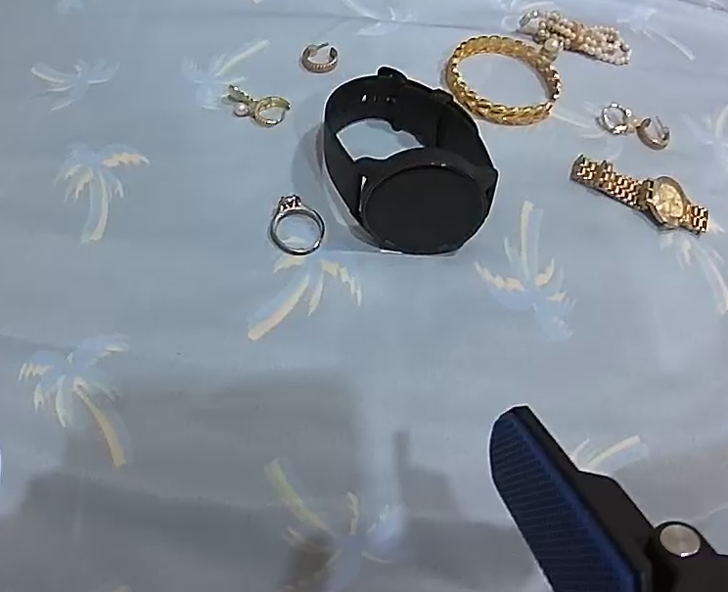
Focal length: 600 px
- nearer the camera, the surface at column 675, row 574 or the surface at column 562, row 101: the surface at column 675, row 574
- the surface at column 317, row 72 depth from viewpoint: 27.6 centimeters
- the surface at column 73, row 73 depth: 27.0 centimeters
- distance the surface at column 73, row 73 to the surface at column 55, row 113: 3.1 centimeters
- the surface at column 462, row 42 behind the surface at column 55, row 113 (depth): 3.9 centimeters
